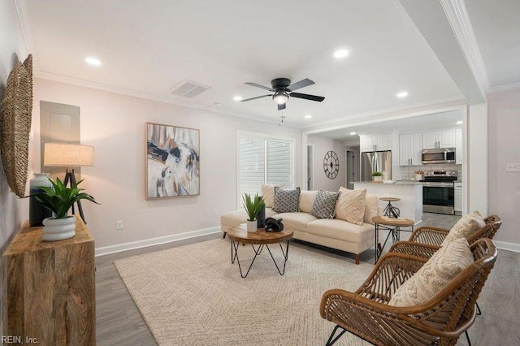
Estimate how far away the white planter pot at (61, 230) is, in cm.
135.1
